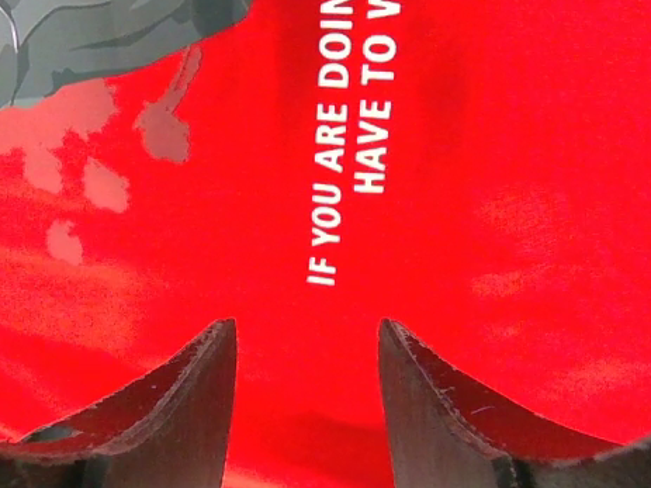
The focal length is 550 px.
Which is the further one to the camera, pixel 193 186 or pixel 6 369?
pixel 6 369

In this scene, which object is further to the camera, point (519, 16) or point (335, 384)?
point (335, 384)

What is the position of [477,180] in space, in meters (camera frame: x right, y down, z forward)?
(0.042, -0.017, 0.155)

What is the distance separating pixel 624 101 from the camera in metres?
0.141

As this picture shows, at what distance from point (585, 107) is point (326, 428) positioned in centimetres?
13.0

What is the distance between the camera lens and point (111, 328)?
0.201 metres

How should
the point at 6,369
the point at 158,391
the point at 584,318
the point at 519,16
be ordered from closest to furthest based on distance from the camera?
the point at 158,391 → the point at 519,16 → the point at 584,318 → the point at 6,369

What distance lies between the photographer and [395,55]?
5.89 inches

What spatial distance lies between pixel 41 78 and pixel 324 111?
0.305 feet

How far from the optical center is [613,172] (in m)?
0.147

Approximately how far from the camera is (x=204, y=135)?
16.9 cm

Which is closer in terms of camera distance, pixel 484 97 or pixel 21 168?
pixel 484 97

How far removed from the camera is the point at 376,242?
0.550 feet

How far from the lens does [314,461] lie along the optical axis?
200mm

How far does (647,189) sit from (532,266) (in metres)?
0.035

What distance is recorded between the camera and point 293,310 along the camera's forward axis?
0.595 ft

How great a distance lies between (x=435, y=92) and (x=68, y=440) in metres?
0.122

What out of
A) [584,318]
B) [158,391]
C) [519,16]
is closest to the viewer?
[158,391]

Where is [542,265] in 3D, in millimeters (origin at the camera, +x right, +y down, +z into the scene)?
(62, 6, 158)

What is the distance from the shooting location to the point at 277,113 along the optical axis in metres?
0.162

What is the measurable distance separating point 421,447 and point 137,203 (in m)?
0.130

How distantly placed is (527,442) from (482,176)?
0.320ft

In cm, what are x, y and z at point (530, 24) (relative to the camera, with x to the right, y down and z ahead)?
(5.1, -5.5, 14.1)
